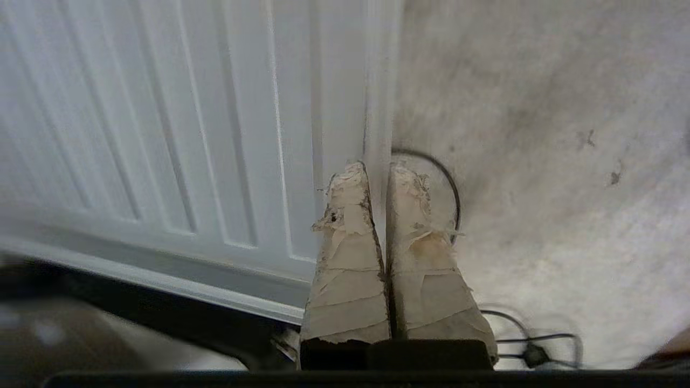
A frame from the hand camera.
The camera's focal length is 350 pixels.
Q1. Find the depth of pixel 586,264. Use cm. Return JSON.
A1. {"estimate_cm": 55.9}

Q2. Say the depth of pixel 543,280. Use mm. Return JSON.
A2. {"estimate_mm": 569}

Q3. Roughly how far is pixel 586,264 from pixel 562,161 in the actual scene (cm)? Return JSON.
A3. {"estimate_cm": 19.2}

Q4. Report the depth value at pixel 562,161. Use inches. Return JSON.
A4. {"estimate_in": 19.4}

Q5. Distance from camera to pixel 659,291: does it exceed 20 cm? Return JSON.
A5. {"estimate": true}

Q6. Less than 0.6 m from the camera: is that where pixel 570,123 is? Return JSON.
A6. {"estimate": true}

